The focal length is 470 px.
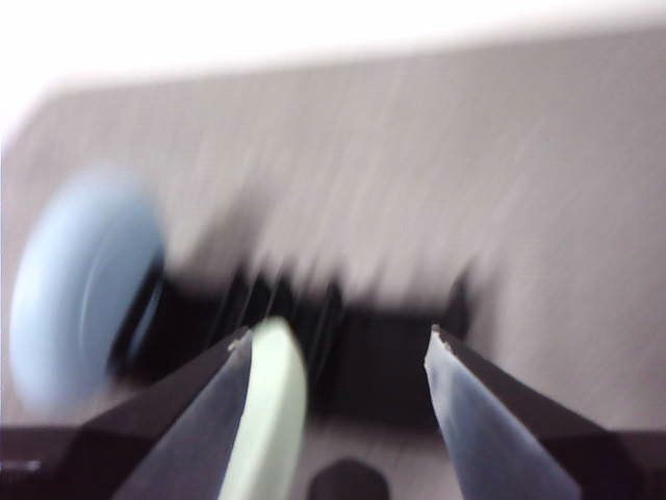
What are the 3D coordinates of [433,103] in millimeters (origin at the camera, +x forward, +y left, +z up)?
(589, -115, 182)

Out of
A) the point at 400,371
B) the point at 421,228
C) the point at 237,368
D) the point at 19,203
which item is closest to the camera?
the point at 237,368

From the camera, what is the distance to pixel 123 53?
0.83 metres

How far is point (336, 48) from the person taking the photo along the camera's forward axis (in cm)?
69.9

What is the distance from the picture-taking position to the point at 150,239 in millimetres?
447

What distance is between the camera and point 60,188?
0.71 meters

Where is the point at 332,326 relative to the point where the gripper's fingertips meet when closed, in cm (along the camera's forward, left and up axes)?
(30.1, 0.8, -4.6)

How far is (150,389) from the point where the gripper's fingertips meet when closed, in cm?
5.5

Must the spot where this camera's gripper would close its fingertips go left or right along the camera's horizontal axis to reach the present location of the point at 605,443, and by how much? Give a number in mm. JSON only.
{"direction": "right", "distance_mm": 35}

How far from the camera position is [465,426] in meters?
0.10

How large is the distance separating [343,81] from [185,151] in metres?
0.25

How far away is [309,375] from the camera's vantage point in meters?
0.39

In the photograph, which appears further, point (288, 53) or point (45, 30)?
point (45, 30)

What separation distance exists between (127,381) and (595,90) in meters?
0.59

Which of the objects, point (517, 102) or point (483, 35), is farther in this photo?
point (483, 35)

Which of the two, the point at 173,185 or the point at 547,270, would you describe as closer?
the point at 547,270

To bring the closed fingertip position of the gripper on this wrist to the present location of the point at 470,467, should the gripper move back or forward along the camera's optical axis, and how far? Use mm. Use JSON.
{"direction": "back", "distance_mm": 31}

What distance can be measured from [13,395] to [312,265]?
0.36m

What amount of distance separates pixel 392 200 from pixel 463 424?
0.43m

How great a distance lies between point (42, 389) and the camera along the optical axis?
362 mm

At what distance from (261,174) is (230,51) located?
29.2 cm

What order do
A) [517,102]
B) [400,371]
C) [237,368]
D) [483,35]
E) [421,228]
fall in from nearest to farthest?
[237,368], [400,371], [421,228], [517,102], [483,35]

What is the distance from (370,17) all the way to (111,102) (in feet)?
1.50

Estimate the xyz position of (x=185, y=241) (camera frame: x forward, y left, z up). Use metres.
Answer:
(0.580, 0.192, 0.009)

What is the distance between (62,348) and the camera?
35.8cm

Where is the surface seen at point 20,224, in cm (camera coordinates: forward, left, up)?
(69.0, 47.0, 3.5)

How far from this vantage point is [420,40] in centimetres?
65.6
